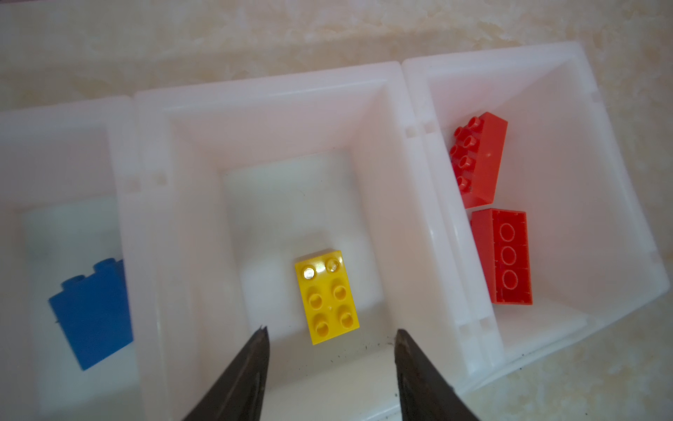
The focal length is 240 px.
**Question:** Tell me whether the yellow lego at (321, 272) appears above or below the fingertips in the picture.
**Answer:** The yellow lego at (321, 272) appears above the fingertips in the picture.

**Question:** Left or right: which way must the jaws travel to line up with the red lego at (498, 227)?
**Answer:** Easy: right.

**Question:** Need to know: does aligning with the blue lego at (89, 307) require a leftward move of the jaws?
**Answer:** Yes

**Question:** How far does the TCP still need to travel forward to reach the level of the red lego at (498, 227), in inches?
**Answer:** It's 3.5 inches.

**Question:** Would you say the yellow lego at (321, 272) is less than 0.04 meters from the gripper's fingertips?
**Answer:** No

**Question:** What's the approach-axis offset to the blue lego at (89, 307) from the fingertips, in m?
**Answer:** That'd be 0.026 meters.

